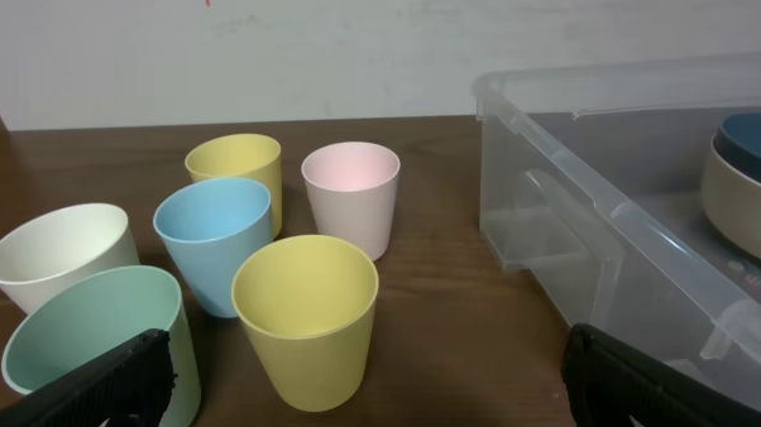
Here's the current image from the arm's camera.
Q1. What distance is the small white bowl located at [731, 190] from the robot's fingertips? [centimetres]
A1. About 34.4 centimetres.

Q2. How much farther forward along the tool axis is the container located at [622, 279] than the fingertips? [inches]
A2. About 3.5 inches.

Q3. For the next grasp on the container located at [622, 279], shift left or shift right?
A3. Right.

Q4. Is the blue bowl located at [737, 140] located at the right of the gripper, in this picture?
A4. Yes.

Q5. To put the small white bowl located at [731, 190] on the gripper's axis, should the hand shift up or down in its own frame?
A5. Down.

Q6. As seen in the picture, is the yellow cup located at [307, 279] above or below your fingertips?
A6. Above.

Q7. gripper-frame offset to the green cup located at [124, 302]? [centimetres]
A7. Left 13.3 centimetres / down 8.1 centimetres / forward 11.3 centimetres.

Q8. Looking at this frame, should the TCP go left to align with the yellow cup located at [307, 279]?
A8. Yes.

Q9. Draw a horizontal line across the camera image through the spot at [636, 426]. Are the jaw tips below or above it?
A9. Above.

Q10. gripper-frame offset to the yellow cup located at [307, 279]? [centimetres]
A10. Left 3.1 centimetres / down 8.1 centimetres / forward 13.5 centimetres.

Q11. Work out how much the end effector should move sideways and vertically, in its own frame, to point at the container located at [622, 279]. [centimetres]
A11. Right 12.8 centimetres / down 4.8 centimetres.

